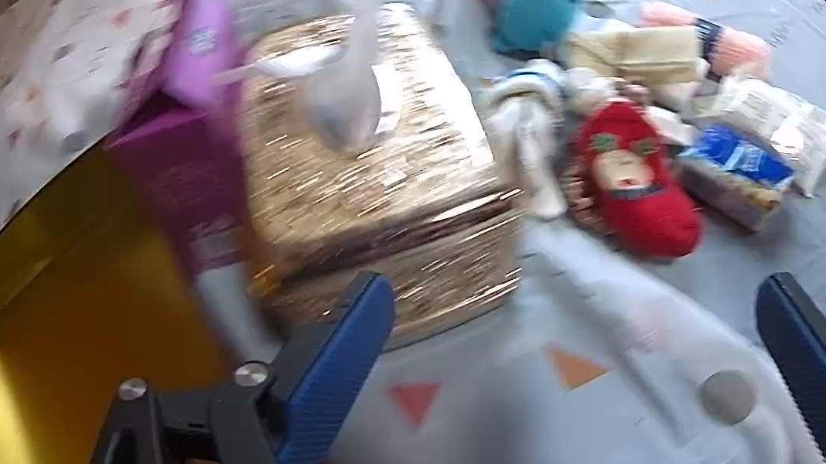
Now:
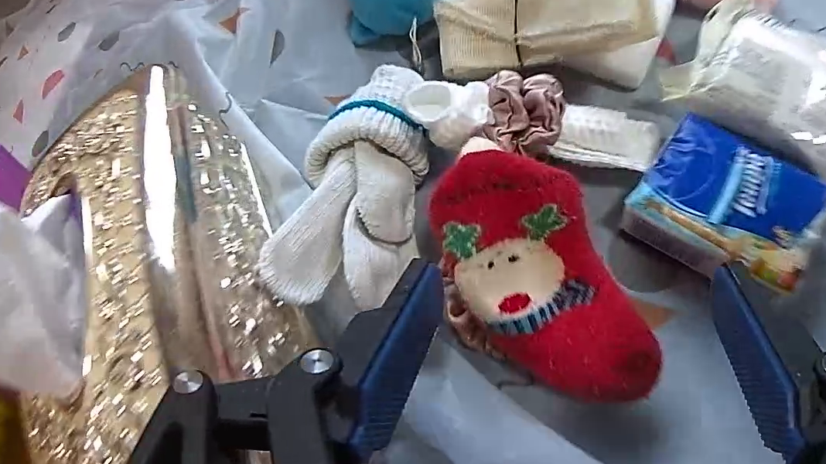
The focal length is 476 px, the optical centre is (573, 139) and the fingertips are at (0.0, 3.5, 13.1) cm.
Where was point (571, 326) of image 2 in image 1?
[655, 203]
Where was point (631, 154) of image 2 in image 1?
[681, 136]
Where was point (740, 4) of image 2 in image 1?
[747, 73]
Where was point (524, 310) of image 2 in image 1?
[632, 186]
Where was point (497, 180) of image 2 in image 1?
[627, 118]
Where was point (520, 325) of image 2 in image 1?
[627, 193]
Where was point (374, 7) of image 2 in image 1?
[522, 27]
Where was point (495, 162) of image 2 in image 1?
[627, 108]
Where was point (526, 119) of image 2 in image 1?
[633, 100]
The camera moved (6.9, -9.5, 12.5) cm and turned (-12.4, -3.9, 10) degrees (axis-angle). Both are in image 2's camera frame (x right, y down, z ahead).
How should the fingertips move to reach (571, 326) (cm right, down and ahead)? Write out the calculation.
Same point in image 1: (655, 203)
Lens distortion: small
With the camera's turn undone = (655, 203) rotated by (12.4, 3.9, -10) degrees = (690, 82)
Parallax in y = 82 - 326 = -244 px
Pixels from centre = 82 - 139 = -57 px
Depth = (focal length * move down - pixels from centre * move ahead) / parallax = (476 * (-9.5) - (-57) * 12.5) / (-244) = (-4522 - (-712.5)) / (-244) = -3809.5 / (-244) = 15.6 cm
Right of the camera ≈ -0.1 cm
Down from the camera ≈ 6.5 cm
Offset = (right, down, depth) - fingertips = (-0.1, 6.5, 15.6) - (0.0, 3.5, 13.1) = (-0.1, 3.0, 2.5) cm
Between the fingers? no
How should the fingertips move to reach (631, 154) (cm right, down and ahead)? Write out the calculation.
Same point in image 1: (681, 136)
Lens distortion: small
With the camera's turn undone = (681, 136) rotated by (12.4, 3.9, -10) degrees = (708, 8)
Parallax in y = 8 - 154 = -146 px
Pixels from centre = 8 - 139 = -131 px
Depth = (focal length * move down - pixels from centre * move ahead) / parallax = (476 * (-9.5) - (-131) * 12.5) / (-146) = (-4522 - (-1637.5)) / (-146) = -2884.5 / (-146) = 19.8 cm
Right of the camera = (x - centre x) * depth / focal length = (631 - 573) * 19.8 / 476 = 2.4 cm
Down from the camera = (y - centre y) * depth / focal length = (154 - 139) * 19.8 / 476 = 0.6 cm
Offset = (right, down, depth) - fingertips = (2.4, 0.6, 19.8) - (0.0, 3.5, 13.1) = (2.4, -2.9, 6.7) cm
Between the fingers? no
